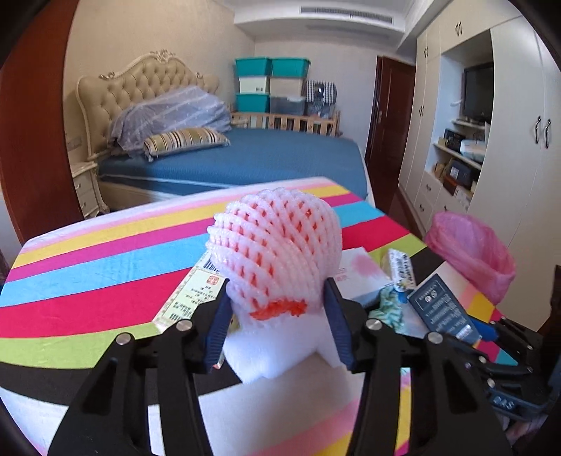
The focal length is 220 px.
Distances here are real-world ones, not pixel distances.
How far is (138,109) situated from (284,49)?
10.901ft

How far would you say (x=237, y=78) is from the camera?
2.92 m

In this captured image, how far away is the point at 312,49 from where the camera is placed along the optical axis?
2886mm

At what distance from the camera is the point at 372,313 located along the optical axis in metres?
0.17

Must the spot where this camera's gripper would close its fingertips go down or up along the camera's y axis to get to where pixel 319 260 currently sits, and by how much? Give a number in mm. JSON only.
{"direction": "up", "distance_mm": 20}

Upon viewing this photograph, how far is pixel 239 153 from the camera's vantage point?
1.19 m

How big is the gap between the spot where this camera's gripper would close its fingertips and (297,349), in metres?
0.05

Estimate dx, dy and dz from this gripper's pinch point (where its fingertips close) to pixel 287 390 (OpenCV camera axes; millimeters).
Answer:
(6, 91, 7)

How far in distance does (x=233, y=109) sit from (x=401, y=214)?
296.0cm

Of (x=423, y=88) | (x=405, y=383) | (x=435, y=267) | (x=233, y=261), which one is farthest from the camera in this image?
(x=423, y=88)

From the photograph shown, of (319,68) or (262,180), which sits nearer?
(262,180)

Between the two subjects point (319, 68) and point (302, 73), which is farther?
point (319, 68)

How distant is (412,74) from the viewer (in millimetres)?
2438

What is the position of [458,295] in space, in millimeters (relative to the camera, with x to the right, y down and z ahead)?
(254, 92, 219)

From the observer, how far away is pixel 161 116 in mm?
1337

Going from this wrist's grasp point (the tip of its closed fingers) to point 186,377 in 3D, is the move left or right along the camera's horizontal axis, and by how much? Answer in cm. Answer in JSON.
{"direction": "left", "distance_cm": 2.8}

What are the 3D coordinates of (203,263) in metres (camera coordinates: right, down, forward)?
(-0.067, 0.029, 0.181)

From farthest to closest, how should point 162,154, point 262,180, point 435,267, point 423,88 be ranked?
point 423,88 → point 162,154 → point 262,180 → point 435,267

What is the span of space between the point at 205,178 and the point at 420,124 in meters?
2.34

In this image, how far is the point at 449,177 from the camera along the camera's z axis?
3.912ft

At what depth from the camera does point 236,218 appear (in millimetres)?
108

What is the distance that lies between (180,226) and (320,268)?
0.888 ft

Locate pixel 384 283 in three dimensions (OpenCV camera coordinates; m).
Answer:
(0.105, 0.053, 0.196)

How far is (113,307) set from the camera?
0.18 metres

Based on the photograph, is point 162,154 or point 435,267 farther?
point 162,154

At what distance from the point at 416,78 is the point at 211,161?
9.161 ft

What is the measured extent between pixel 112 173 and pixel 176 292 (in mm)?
1655
